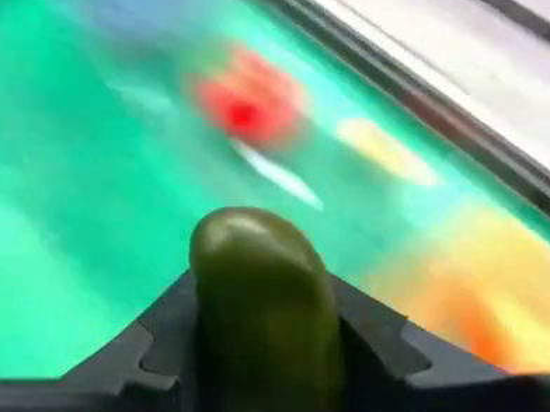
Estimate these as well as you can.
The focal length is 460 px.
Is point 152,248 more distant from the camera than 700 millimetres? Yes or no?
No
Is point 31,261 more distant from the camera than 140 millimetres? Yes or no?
Yes
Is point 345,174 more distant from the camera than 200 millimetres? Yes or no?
Yes
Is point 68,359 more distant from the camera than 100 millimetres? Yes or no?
Yes
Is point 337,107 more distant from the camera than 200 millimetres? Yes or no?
Yes
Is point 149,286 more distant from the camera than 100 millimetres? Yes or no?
Yes
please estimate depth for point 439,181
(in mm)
363 millimetres
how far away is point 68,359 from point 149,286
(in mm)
75 millimetres
